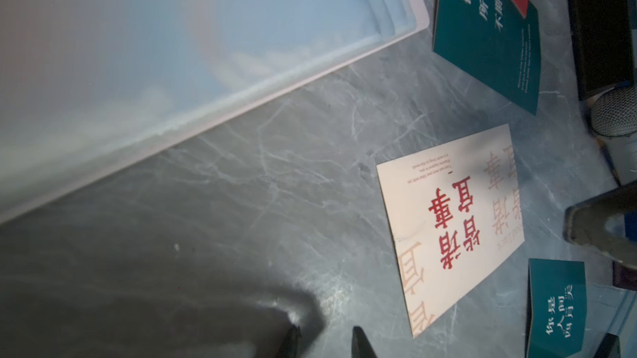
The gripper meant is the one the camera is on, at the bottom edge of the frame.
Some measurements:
> Does the dark green card near x=557, y=293 lie closer than 200 mm to the tips of the claw?
No
> If the end effector should aim straight at the cream card near x=448, y=187, what in-plane move is needed, in millimetres?
76 mm right and 30 mm up
> What distance is the cream card near x=448, y=187 from the camera at, in millimetres?
149 mm
